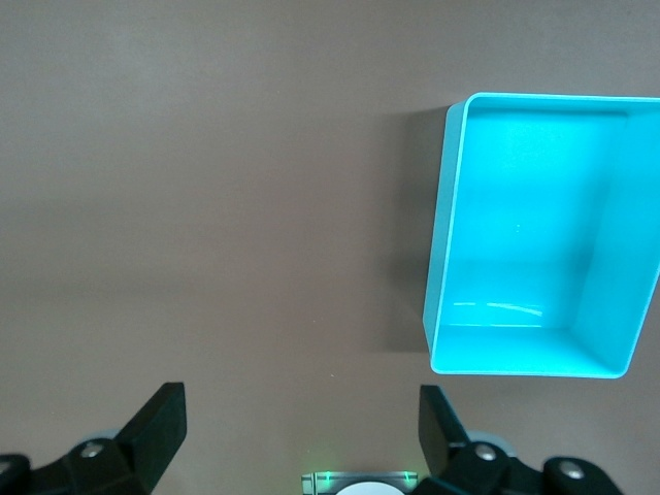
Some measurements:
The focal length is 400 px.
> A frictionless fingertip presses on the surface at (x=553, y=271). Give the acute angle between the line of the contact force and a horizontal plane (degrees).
89°
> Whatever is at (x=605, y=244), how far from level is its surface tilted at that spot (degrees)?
87°
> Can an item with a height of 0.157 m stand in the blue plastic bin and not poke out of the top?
no
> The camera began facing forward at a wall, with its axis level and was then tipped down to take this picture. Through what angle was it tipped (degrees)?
71°
